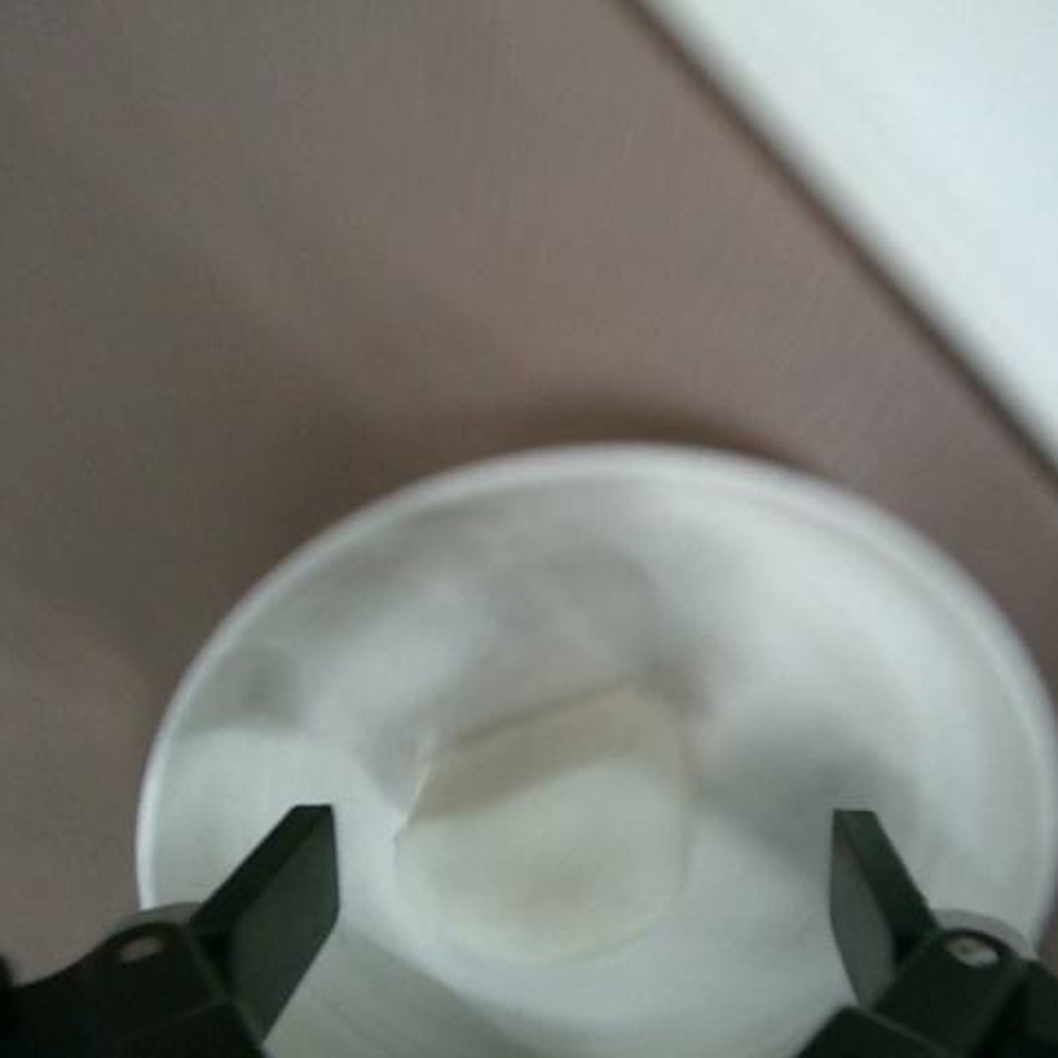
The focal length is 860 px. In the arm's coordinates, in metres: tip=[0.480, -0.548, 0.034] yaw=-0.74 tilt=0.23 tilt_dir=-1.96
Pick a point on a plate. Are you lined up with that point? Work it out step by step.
Plate: at (810, 642)
Spot straight below the gripper: (582, 824)
Offset right in the picture ≈ 0.050 m
Offset up in the picture ≈ 0.032 m
Picture right, in the arm's axes = (cos(yaw), sin(yaw)) = (cos(-0.74), sin(-0.74)) = (0.738, -0.674)
Picture up, in the arm's axes = (-sin(yaw), cos(yaw)) = (0.674, 0.738)
Move = offset right * picture right + offset up * picture up = 0.050 * (0.738, -0.674) + 0.032 * (0.674, 0.738) = (0.058, -0.010) m
Target = tip + move = (0.480, -0.548) + (0.058, -0.010) = (0.538, -0.558) m
Distance to move = sqrt(0.058^2 + (-0.010)^2) = 0.059 m
Lined up (within 0.02 m)? 0.059 >= 0.02, so no
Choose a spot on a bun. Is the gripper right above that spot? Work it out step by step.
Bun: at (552, 825)
Spot straight below the gripper: (582, 824)
Offset right in the picture ≈ -0.006 m
Offset up in the picture ≈ 0.000 m
Picture right, in the arm's axes = (cos(yaw), sin(yaw)) = (cos(-0.74), sin(-0.74)) = (0.738, -0.674)
Picture up, in the arm's axes = (-sin(yaw), cos(yaw)) = (0.674, 0.738)
Move = offset right * picture right + offset up * picture up = -0.006 * (0.738, -0.674) + 0.000 * (0.674, 0.738) = (-0.004, 0.004) m
Target = tip + move = (0.480, -0.548) + (-0.004, 0.004) = (0.476, -0.544) m
Distance to move = sqrt((-0.004)^2 + 0.004^2) = 0.006 m
Lined up (within 0.02 m)? 0.006 < 0.02, so yes
